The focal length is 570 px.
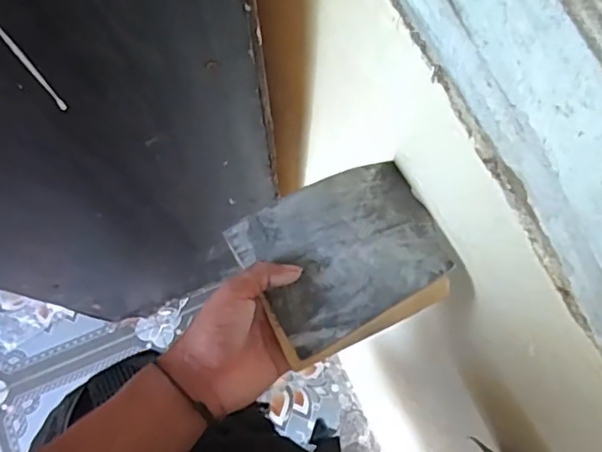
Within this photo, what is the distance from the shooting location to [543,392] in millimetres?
372

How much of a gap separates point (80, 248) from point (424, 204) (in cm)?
55.8

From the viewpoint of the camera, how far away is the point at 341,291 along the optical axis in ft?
1.344

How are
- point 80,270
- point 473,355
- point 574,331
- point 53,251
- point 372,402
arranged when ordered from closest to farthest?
point 574,331 → point 473,355 → point 53,251 → point 80,270 → point 372,402

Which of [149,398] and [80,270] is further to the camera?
[80,270]

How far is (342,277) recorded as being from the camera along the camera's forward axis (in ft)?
1.341

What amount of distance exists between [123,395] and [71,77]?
240mm

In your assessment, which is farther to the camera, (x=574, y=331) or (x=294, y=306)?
(x=294, y=306)

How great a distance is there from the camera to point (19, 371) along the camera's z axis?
1.306 m

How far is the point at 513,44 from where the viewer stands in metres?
0.257

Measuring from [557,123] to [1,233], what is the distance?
24.68 inches

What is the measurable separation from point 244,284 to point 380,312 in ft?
0.326

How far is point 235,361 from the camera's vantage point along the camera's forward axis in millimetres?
381

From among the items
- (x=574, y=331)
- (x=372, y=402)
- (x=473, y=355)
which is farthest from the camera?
(x=372, y=402)

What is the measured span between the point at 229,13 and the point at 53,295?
0.657 m

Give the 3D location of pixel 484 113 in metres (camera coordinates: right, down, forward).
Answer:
(0.101, -0.062, 0.311)

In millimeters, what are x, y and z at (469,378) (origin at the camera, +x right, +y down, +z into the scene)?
(155, 141, 524)

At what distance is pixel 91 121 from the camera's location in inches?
19.73

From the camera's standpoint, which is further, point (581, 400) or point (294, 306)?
point (294, 306)

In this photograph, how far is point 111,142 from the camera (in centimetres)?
55.0

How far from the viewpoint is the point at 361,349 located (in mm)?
1286

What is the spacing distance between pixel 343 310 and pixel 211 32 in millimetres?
244

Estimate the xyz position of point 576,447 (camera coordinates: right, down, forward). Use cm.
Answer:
(17.7, 14.2, 36.5)
